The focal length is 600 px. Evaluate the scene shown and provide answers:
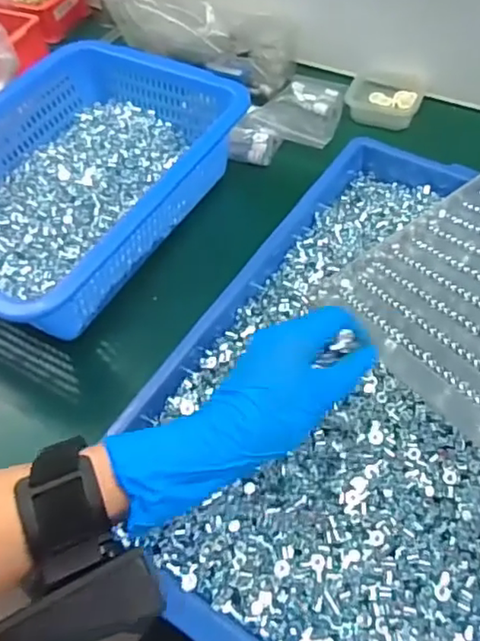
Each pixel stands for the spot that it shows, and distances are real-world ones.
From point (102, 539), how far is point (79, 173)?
380 mm

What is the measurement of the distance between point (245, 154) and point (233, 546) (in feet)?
1.292

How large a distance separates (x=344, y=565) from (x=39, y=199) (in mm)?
413

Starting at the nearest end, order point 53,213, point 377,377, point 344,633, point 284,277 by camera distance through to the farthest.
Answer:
point 344,633 → point 377,377 → point 284,277 → point 53,213

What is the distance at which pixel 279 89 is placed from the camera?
2.233 feet

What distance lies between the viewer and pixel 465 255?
0.446 meters

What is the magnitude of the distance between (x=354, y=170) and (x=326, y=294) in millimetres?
158

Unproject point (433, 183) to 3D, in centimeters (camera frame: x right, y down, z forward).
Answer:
(18.8, -13.3, 55.0)

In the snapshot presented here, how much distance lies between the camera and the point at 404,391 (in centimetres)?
43.5

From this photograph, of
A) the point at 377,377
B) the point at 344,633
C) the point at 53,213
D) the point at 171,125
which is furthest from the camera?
the point at 171,125

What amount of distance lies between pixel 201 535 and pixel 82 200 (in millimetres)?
329

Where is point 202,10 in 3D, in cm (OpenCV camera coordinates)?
(-4.1, -35.4, 66.2)

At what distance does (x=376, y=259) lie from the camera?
0.504 m

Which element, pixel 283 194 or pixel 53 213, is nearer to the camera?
pixel 53 213

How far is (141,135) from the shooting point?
2.039ft

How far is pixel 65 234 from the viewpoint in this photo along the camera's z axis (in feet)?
1.838

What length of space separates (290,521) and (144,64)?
470mm

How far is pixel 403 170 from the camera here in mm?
577

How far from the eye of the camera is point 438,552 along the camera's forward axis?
0.374 metres

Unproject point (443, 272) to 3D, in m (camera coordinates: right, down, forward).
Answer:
(0.158, -0.037, 0.442)

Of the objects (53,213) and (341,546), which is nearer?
(341,546)

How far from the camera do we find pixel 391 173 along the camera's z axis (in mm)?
580

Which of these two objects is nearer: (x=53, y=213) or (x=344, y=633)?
(x=344, y=633)
